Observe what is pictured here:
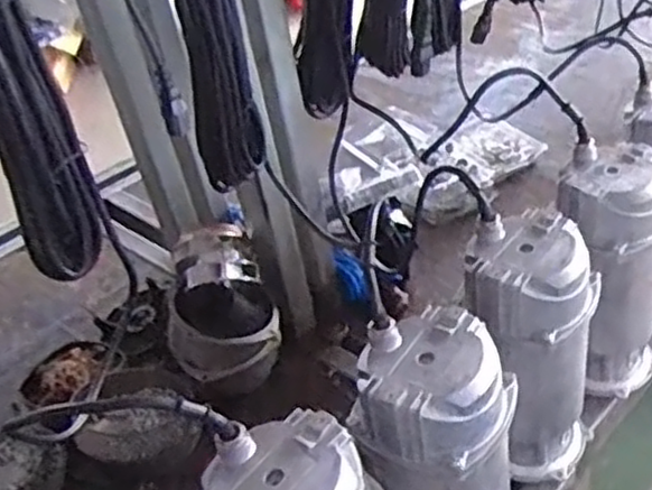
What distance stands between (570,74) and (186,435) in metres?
1.206

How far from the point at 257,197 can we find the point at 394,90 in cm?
92.2

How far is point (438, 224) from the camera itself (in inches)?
51.34

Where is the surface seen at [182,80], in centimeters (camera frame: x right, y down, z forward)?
(-14.4, -16.8, 82.4)

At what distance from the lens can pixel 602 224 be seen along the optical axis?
0.789m

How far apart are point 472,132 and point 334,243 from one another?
0.512 metres

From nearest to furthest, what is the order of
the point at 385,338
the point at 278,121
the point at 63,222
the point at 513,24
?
the point at 385,338 → the point at 63,222 → the point at 278,121 → the point at 513,24

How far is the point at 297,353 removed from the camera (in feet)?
3.835

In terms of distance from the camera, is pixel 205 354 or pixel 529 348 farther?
pixel 205 354

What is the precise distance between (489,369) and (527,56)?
1.404m

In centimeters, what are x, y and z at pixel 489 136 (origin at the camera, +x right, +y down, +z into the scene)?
(32.0, -21.2, 148.4)

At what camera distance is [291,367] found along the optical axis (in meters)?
1.174

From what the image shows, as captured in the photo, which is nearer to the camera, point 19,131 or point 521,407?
point 19,131

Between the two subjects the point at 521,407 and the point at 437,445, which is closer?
the point at 437,445

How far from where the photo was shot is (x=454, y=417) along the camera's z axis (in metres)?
0.602

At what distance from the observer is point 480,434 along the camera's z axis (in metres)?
0.621

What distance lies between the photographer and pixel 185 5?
0.744 metres

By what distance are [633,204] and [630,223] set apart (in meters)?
0.021

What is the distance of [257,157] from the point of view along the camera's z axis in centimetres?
87.7

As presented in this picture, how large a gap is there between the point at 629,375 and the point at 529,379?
29.1cm

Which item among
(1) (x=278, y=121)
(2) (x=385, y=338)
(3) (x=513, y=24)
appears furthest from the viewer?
(3) (x=513, y=24)

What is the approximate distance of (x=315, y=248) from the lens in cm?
109.9

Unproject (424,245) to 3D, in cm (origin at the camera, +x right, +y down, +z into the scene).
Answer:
(16.1, 0.1, 124.2)
